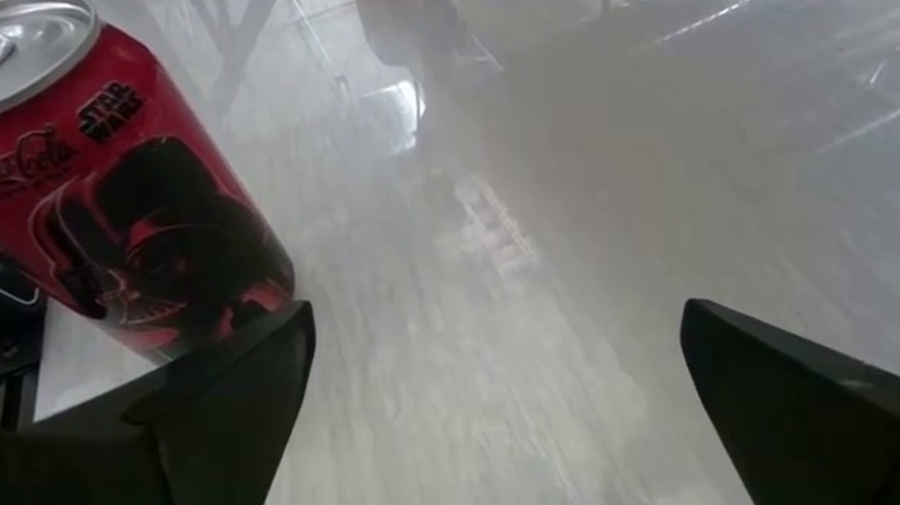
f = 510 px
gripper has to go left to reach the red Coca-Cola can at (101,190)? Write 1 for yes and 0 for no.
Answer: 1
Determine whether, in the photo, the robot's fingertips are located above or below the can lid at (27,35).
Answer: below
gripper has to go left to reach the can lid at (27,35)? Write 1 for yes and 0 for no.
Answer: 1
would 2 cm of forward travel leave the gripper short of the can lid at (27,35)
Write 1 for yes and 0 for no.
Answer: 1
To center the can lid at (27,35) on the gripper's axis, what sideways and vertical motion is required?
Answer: 113 mm to the left, 59 mm up
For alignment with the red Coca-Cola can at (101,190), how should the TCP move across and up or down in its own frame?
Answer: 96 mm to the left, 24 mm up
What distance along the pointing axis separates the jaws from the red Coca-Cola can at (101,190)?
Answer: approximately 21 mm
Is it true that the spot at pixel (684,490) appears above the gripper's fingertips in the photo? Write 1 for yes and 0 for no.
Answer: 0
